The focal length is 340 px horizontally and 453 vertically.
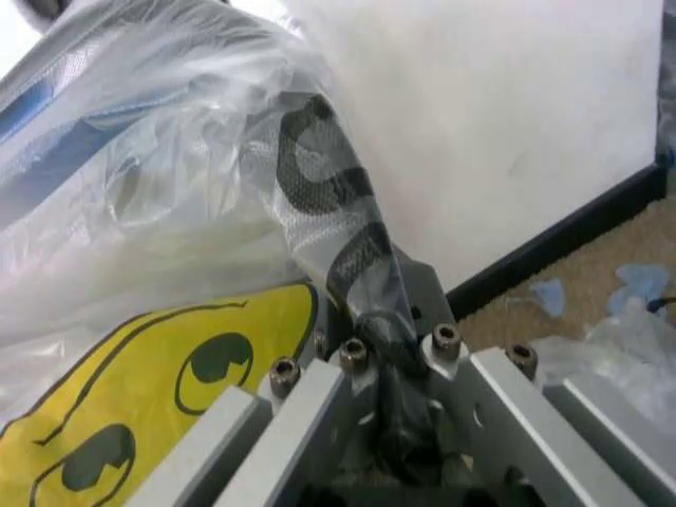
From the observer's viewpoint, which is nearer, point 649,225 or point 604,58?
point 604,58

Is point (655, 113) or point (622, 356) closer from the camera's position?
point (622, 356)

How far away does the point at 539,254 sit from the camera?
0.50m

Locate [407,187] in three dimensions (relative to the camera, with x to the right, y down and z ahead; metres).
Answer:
(0.086, -0.065, 0.429)

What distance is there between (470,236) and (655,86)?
24.6cm

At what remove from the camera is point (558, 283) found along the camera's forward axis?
1.616ft

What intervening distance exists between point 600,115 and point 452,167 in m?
0.19

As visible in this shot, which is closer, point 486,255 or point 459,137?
point 459,137

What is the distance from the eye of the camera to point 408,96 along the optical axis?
378 millimetres

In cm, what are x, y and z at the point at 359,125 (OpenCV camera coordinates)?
(2.4, -10.9, 38.1)

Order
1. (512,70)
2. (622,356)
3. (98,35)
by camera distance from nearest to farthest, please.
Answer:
(98,35) → (622,356) → (512,70)

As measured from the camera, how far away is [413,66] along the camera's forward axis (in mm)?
363

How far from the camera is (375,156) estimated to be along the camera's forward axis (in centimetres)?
40.3

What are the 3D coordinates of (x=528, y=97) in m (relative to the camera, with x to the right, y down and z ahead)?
(0.221, -0.138, 0.396)

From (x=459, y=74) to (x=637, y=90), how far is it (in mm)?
230

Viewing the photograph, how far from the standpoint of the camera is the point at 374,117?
1.253ft

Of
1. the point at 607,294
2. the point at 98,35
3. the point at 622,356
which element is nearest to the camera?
the point at 98,35

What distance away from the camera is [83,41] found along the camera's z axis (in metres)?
0.13

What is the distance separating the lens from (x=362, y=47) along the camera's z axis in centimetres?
34.8

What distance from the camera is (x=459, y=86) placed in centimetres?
37.9

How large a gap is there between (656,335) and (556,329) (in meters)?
0.16

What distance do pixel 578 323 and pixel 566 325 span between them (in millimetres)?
14

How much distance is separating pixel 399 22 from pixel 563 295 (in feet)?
1.19
